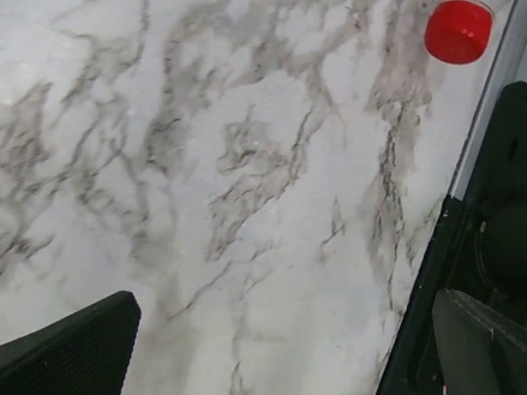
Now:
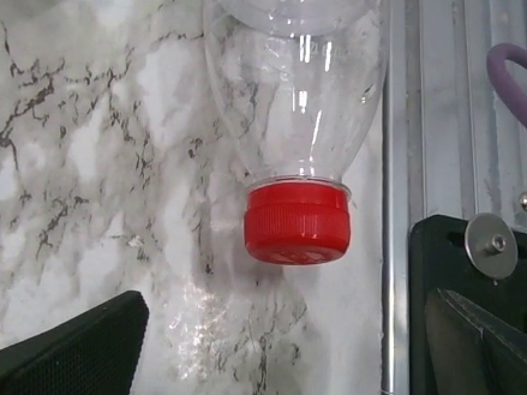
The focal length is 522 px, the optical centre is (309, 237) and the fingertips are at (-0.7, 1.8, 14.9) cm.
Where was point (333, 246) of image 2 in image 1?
[475, 46]
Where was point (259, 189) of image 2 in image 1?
[446, 1]
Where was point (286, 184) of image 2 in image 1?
[462, 1]
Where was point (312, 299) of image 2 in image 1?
[436, 93]
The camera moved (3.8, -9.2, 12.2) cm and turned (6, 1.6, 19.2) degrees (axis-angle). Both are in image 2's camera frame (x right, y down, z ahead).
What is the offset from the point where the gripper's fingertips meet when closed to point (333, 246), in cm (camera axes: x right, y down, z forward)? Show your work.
Match in image 1: (475, 46)
Lens distortion: small
Corrected for the turn = (475, 46) rotated by (-6, -1.6, -19.2) degrees = (394, 67)
Disparity in y = 67 - 246 = -179 px
Pixels from centre = 67 - 237 = -170 px
Depth = (focal length × move down - pixels from centre × move ahead) / disparity = (522 × (-9.2) - (-170) × 12.2) / (-179) = (-4802.4 - (-2074)) / (-179) = -2728.4 / (-179) = 15.2 cm
Right of the camera = (x - centre x) × depth / focal length = (333 - 309) × 15.2 / 522 = 0.7 cm
Down from the camera = (y - centre y) × depth / focal length = (246 - 237) × 15.2 / 522 = 0.3 cm
From the fingertips = (right, down, depth) - fingertips = (0.7, 0.3, 15.2) - (-0.7, 1.8, 14.9) = (1.4, -1.5, 0.3) cm
Between the fingers? maybe
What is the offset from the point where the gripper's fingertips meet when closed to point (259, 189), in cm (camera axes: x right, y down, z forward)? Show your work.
Match in image 1: (446, 1)
Lens distortion: small
Corrected for the turn = (446, 1) rotated by (-6, -1.6, -19.2) degrees = (353, 37)
Disparity in y = 37 - 189 = -152 px
Pixels from centre = 37 - 237 = -200 px
Depth = (focal length × move down - pixels from centre × move ahead) / disparity = (522 × (-9.2) - (-200) × 12.2) / (-152) = (-4802.4 - (-2440)) / (-152) = -2362.4 / (-152) = 15.5 cm
Right of the camera = (x - centre x) × depth / focal length = (259 - 309) × 15.5 / 522 = -1.5 cm
Down from the camera = (y - centre y) × depth / focal length = (189 - 237) × 15.5 / 522 = -1.4 cm
From the fingertips = (right, down, depth) - fingertips = (-1.5, -1.4, 15.5) - (-0.7, 1.8, 14.9) = (-0.8, -3.2, 0.6) cm
Between the fingers? no
